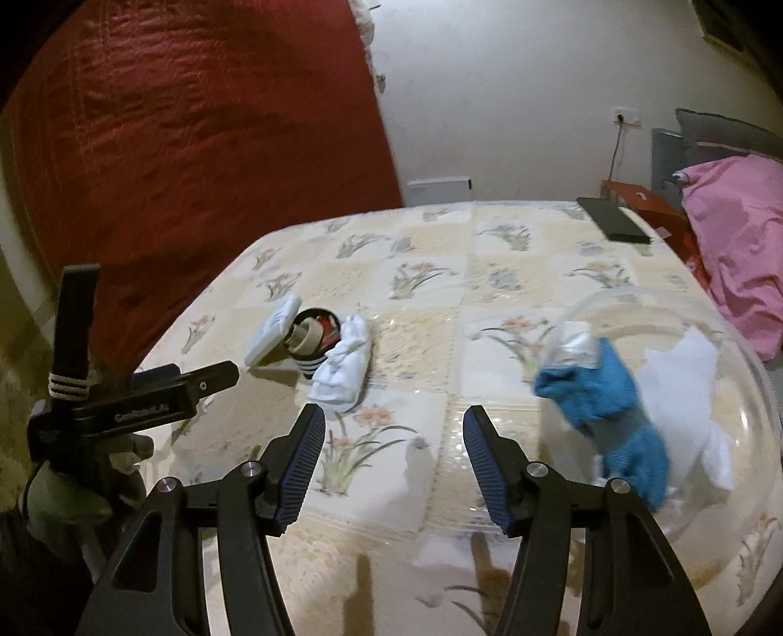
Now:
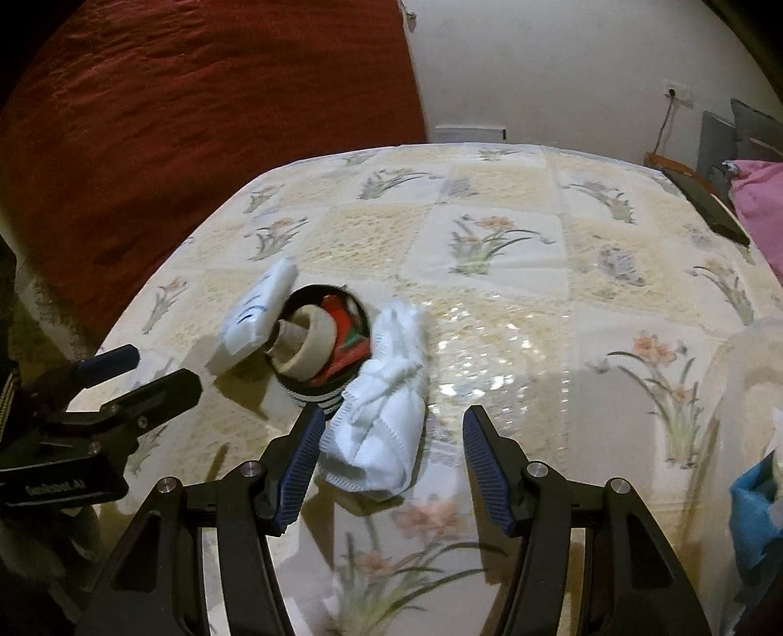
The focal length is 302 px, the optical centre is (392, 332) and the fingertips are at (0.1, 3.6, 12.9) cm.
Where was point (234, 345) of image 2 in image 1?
[269, 337]
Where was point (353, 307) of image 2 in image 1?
[332, 320]
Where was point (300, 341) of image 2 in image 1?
[304, 334]
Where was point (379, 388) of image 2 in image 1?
[343, 349]
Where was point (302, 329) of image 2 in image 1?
[305, 329]
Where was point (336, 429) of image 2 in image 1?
[321, 370]
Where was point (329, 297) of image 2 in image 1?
[319, 314]
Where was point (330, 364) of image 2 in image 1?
[320, 346]
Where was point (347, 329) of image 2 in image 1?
[328, 329]
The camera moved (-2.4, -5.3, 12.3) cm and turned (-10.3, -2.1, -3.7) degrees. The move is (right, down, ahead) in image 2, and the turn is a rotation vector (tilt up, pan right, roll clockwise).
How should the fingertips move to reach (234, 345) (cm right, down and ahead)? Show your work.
Same point in image 1: (269, 337)
Lens distortion: noticeable, but triangulation still works here
Corrected for the turn = (269, 337) rotated by (10.3, 2.1, 3.7) degrees = (282, 275)
Disparity in y = 275 − 345 = -70 px
Pixels from centre = 275 − 332 = -57 px
Depth = (focal length × move down − pixels from centre × move ahead) / disparity = (302 × (-5.3) − (-57) × 12.3) / (-70) = (-1600.6 − (-701.1)) / (-70) = -899.5 / (-70) = 12.8 cm
Right of the camera ≈ -7.4 cm
Down from the camera ≈ 0.6 cm
From the fingertips = (right, down, depth) − fingertips = (-7.4, 0.6, 12.8) − (0.1, 3.6, 12.9) = (-7.5, -3.0, -0.1) cm
Would closing now pinch that exact spot? no
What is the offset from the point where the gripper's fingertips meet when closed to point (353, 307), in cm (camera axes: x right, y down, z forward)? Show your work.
Same point in image 1: (332, 320)
Lens distortion: small
Corrected for the turn = (332, 320) rotated by (10.3, 2.1, 3.7) degrees = (345, 261)
Disparity in y = 261 − 307 = -46 px
Pixels from centre = 261 − 332 = -71 px
Depth = (focal length × move down − pixels from centre × move ahead) / disparity = (302 × (-5.3) − (-71) × 12.3) / (-46) = (-1600.6 − (-873.3)) / (-46) = -727.3 / (-46) = 15.8 cm
Right of the camera = (x − centre x) × depth / focal length = (353 − 392) × 15.8 / 302 = -2.0 cm
Down from the camera = (y − centre y) × depth / focal length = (307 − 332) × 15.8 / 302 = -1.3 cm
From the fingertips = (right, down, depth) − fingertips = (-2.0, -1.3, 15.8) − (0.1, 3.6, 12.9) = (-2.1, -4.9, 2.9) cm
Would closing now pinch that exact spot? no
